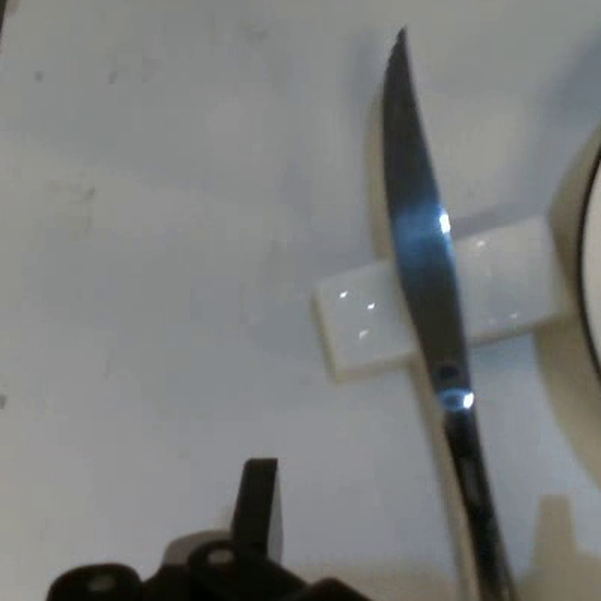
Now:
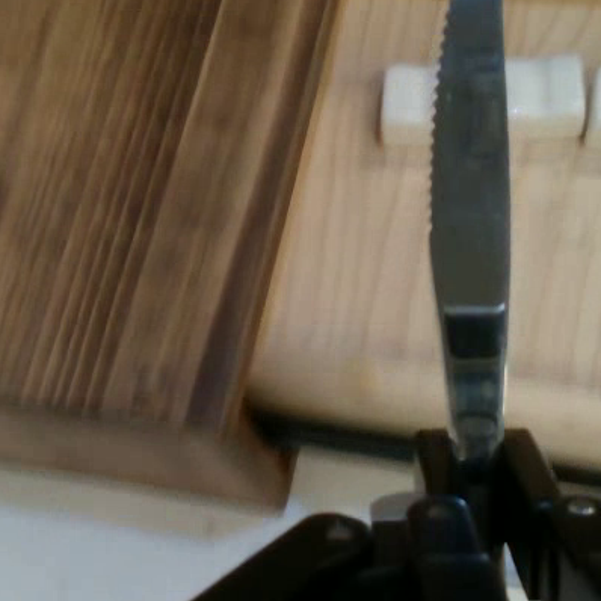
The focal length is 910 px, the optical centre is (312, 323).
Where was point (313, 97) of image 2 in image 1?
out of view
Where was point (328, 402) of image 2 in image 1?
out of view
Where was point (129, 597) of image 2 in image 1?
[341, 0]
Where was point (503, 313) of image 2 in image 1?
moved
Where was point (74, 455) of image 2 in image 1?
out of view
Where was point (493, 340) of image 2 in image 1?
moved
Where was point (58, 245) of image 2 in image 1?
out of view
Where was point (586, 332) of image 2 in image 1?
out of view
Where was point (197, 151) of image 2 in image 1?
out of view
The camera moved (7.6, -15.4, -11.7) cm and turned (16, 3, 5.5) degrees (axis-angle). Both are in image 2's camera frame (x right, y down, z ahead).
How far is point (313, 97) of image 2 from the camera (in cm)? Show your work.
In image 1: out of view, so can't triangulate
Depth by eye ≈ 39.7 cm
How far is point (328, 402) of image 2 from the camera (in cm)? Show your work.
In image 1: out of view, so can't triangulate
Depth by eye ≈ 36.0 cm
